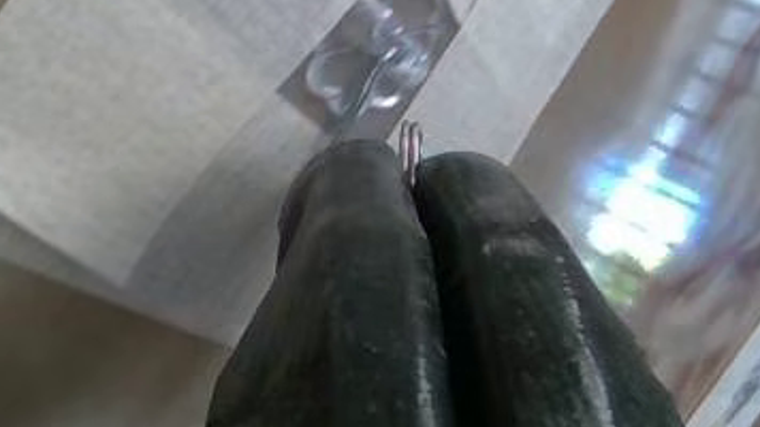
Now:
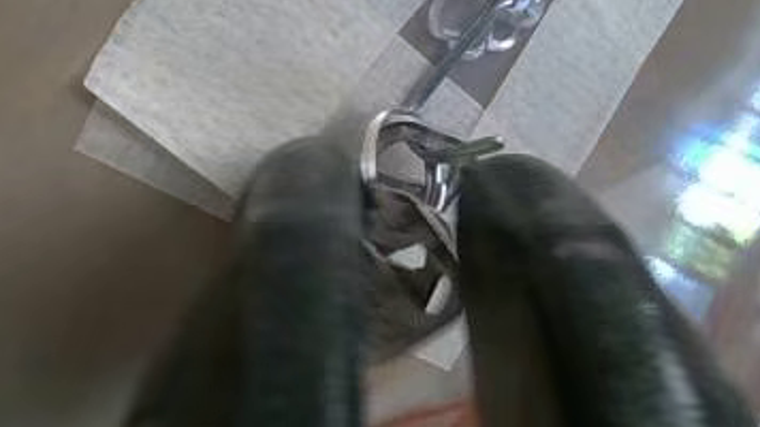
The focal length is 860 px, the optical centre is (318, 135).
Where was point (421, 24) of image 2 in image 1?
[299, 82]
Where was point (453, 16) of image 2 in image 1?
[334, 73]
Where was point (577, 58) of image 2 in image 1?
[467, 116]
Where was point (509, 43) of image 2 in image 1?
[393, 101]
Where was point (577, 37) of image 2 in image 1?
[467, 94]
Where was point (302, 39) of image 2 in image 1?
[164, 96]
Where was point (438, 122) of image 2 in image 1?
hidden
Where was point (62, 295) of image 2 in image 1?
out of view
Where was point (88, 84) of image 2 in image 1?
out of view
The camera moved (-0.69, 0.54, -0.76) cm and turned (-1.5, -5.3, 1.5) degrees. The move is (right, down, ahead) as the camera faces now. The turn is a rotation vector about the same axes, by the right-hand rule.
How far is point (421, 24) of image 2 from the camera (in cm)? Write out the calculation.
Match in image 1: (299, 82)
Lens distortion: small
Without the rotation = (299, 82) rotated by (1.5, 5.3, -1.5) degrees = (377, 59)
Disparity in x = 377 - 421 = -44 px
Pixels from centre = 377 - 318 = 59 px
Depth = (focal length * move right - pixels from centre * move ahead) / disparity = (860 * (-0.69) - 59 * (-0.76)) / (-44) = (-593.4 - (-44.84)) / (-44) = -548.56 / (-44) = 12.5 cm
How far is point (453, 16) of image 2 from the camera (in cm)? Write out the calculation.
Match in image 1: (334, 73)
Lens distortion: small
Without the rotation = (334, 73) rotated by (1.5, 5.3, -1.5) degrees = (412, 48)
Disparity in x = 412 - 453 = -41 px
Pixels from centre = 412 - 318 = 94 px
Depth = (focal length * move right - pixels from centre * move ahead) / disparity = (860 * (-0.69) - 94 * (-0.76)) / (-41) = (-593.4 - (-71.44)) / (-41) = -521.96 / (-41) = 12.7 cm
